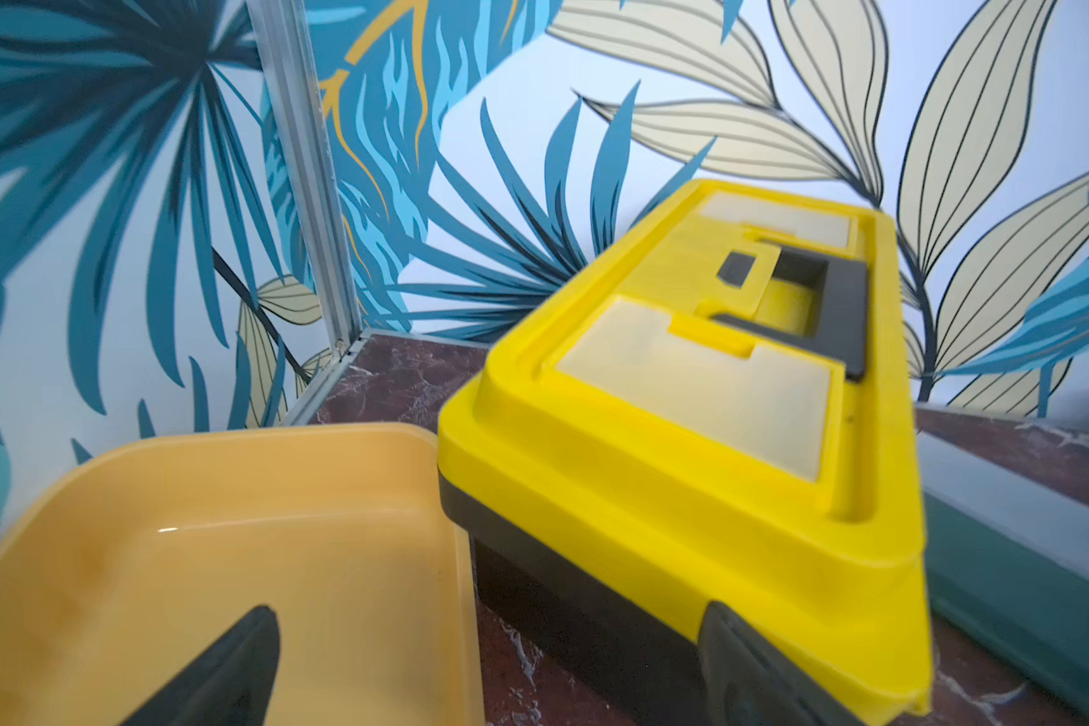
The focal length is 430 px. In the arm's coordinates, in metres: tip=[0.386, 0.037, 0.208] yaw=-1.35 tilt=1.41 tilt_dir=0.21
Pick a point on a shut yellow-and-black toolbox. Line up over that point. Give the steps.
Shut yellow-and-black toolbox: at (704, 408)
Spot straight below the gripper: (485, 635)
Offset right in the image ≈ 0.081 m
Offset up in the image ≈ 0.075 m
Image right, in the arm's axes = (cos(yaw), sin(yaw)) = (cos(-1.35), sin(-1.35)) = (0.219, -0.976)
Image up, in the arm's axes = (-sin(yaw), cos(yaw)) = (0.976, 0.219)
Move = offset right · image right + offset up · image up = 0.081 · (0.219, -0.976) + 0.075 · (0.976, 0.219) = (0.091, -0.063) m
Goal = tip + move = (0.386, 0.037) + (0.091, -0.063) = (0.477, -0.026) m
Distance to move = √(0.091² + (-0.063)²) = 0.111 m
Lined up before the move (within 0.02 m)? 0.111 ≥ 0.02, so no
